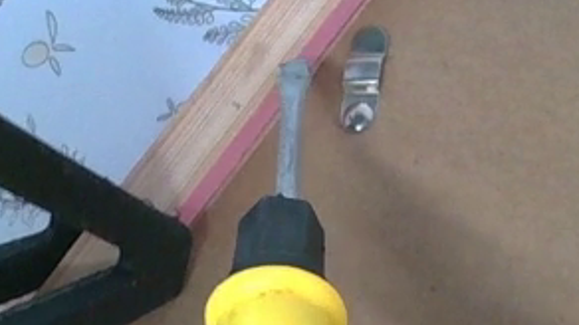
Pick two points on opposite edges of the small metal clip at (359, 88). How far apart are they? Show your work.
True size ~ 2.4 cm
Opposite edges: (352, 132), (371, 26)
Size in the image = sqrt((371 - 352)**2 + (132 - 26)**2) = 108 px
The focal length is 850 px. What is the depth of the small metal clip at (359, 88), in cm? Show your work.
Depth = focal length * true size / size in the image = 850 * 2.4 / 108 = 18.9 cm
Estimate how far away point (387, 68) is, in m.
0.177
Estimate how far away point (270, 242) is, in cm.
12.0
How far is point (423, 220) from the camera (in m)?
0.162
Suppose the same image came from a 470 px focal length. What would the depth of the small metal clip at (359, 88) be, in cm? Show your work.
Depth = focal length * true size / size in the image = 470 * 2.4 / 108 = 10.4 cm
